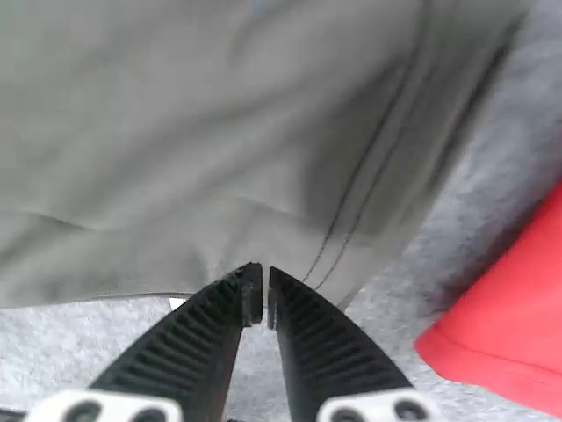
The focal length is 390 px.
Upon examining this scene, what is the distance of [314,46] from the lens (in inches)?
5.47

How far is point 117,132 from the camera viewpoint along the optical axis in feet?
0.525

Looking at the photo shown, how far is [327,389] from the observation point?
0.270 feet

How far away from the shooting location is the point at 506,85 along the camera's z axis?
0.142 meters

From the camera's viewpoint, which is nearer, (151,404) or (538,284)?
(151,404)

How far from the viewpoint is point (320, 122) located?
15.3 centimetres

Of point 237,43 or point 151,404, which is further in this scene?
point 237,43

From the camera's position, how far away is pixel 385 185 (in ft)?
0.541

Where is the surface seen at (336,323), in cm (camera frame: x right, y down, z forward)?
(1.2, 2.9, 10.2)

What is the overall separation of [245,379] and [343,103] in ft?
0.584

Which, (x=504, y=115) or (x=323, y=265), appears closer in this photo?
(x=504, y=115)

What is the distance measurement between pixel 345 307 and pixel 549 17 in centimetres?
14.7

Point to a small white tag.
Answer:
[176,303]

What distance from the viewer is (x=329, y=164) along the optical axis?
16.1 centimetres

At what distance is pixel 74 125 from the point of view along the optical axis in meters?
0.160

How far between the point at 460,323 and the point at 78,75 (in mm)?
180

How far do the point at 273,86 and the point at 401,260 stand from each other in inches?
3.89

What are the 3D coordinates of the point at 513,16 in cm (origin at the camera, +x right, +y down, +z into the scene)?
(7.4, -6.4, 13.1)
